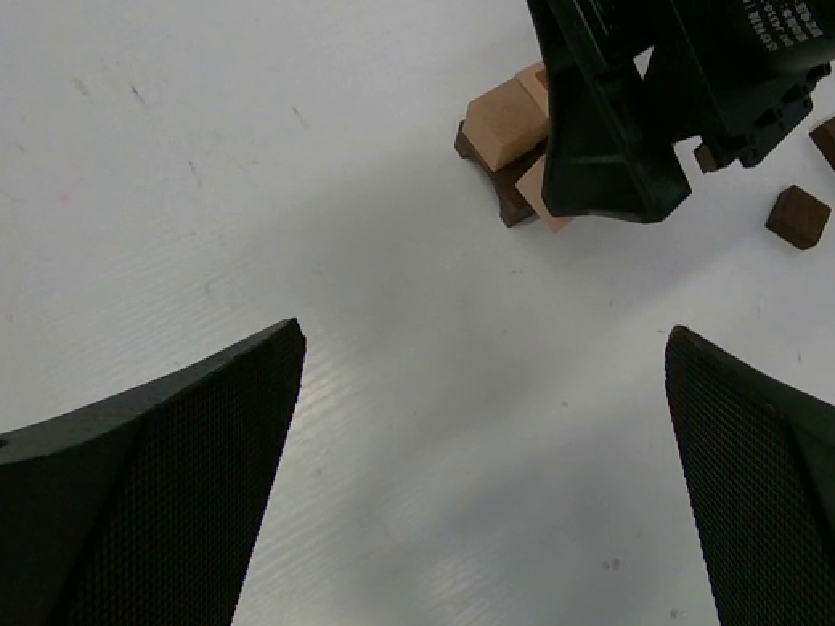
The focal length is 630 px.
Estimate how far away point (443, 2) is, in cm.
40.2
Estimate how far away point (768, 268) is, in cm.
38.8
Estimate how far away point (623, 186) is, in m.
0.229
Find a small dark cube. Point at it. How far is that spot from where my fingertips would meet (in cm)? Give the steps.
Where the fingertips would meet: pixel (480, 334), depth ≈ 14.9 cm
Small dark cube: pixel (798, 219), depth ≈ 38.7 cm
Forward = object depth − fingertip depth = 38.7 − 14.9 = 23.8 cm
Right of the fingertips ≈ 18.8 cm
Down from the fingertips ≈ -4.3 cm
Total distance = √(forward² + right² + down²) = √(23.8² + 18.8² + (-4.3)²) = 30.6 cm
